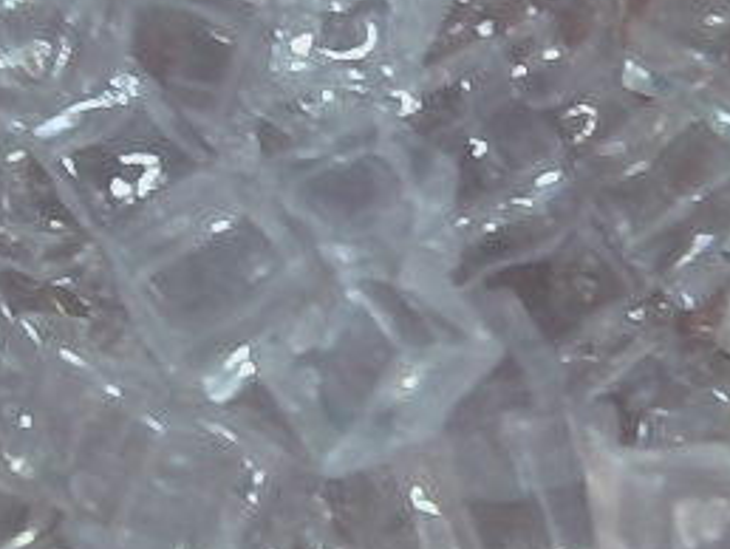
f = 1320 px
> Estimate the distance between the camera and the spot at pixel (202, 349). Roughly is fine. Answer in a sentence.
In camera coordinates, the spot at pixel (202, 349) has a depth of 176 millimeters.
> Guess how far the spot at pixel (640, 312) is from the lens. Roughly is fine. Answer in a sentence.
The distance from the camera to the spot at pixel (640, 312) is 202 millimeters.
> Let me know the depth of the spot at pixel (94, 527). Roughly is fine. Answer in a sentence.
From where the picture was taken, the spot at pixel (94, 527) is about 158 millimeters away.
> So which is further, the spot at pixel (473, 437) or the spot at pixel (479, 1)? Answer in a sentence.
Comparing the spot at pixel (473, 437) with the spot at pixel (479, 1), the object at greater depth is the spot at pixel (479, 1).
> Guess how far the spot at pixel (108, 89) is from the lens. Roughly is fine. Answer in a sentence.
The camera sees the spot at pixel (108, 89) at a depth of 197 millimeters.
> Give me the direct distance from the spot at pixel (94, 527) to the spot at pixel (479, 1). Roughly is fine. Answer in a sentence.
The spot at pixel (94, 527) and the spot at pixel (479, 1) are 116 millimeters apart.
